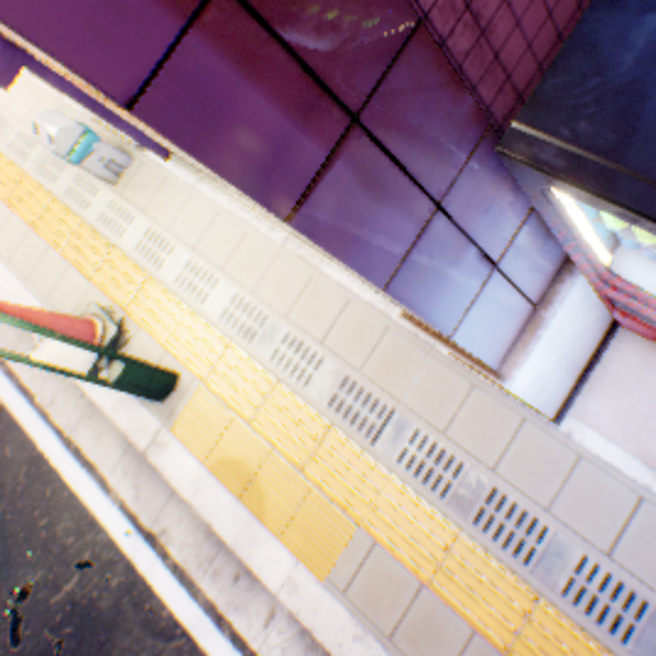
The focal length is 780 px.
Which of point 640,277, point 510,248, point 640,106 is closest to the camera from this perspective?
point 640,106

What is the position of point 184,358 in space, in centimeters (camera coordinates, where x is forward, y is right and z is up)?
(555, -96, -16)

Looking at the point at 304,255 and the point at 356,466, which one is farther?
the point at 304,255

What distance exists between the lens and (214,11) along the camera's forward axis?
154 centimetres

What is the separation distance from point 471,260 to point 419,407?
6.22 ft

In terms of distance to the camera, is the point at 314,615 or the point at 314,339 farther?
the point at 314,339

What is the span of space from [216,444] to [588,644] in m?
2.48

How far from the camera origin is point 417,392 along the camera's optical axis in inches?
182

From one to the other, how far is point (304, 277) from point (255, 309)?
41 cm

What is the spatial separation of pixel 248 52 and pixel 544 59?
4.87 feet

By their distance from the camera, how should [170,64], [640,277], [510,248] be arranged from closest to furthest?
[170,64] → [510,248] → [640,277]

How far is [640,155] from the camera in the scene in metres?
2.17

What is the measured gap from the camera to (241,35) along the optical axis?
1.62m

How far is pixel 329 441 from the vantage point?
483 centimetres

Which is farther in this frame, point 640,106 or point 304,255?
point 304,255

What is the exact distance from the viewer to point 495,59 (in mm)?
2502

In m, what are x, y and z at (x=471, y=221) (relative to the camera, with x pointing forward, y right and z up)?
(2.69, 0.51, 0.38)

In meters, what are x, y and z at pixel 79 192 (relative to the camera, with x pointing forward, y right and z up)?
(6.63, -2.07, 1.18)

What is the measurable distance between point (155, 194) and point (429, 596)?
3.60 m

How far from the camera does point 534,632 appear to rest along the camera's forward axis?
4000 millimetres

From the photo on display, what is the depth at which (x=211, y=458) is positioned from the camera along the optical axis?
5219 millimetres

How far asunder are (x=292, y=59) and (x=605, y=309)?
2675 mm

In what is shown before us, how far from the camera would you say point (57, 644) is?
5.71 metres
